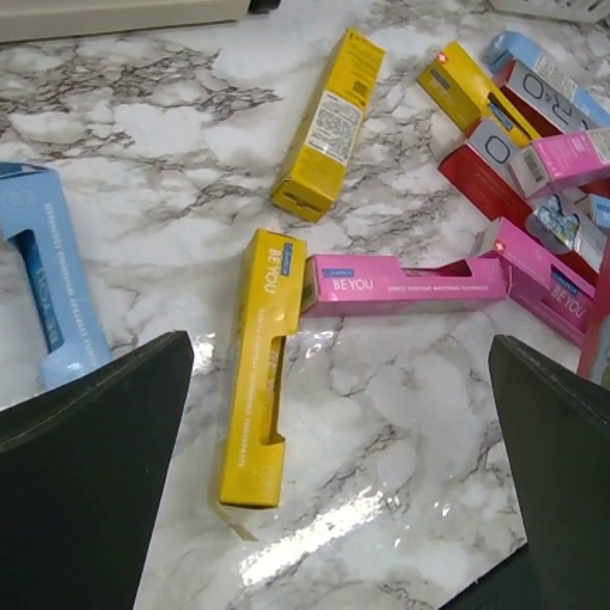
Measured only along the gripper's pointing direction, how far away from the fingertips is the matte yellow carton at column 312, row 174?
214 mm

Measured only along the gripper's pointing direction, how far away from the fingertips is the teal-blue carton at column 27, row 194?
130 mm

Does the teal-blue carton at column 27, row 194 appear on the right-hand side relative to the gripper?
nope

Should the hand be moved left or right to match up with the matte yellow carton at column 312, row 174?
left

